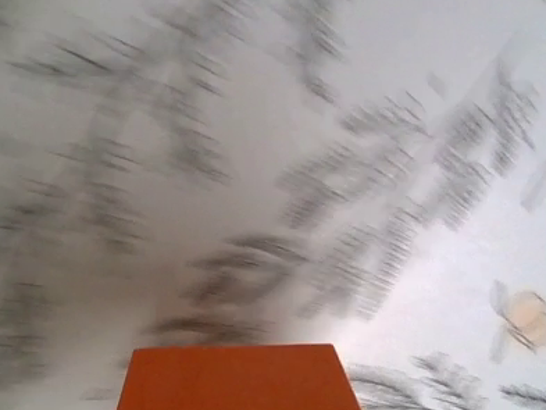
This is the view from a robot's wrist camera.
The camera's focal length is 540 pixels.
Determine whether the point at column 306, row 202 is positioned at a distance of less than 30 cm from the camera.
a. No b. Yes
b. Yes

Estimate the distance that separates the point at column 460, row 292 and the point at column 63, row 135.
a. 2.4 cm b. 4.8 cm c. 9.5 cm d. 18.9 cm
c. 9.5 cm

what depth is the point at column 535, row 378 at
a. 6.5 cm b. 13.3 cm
b. 13.3 cm

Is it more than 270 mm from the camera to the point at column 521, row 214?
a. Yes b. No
b. No

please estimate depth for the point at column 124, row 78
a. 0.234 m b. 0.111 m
b. 0.111 m

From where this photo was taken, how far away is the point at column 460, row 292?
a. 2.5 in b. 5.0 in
b. 5.0 in

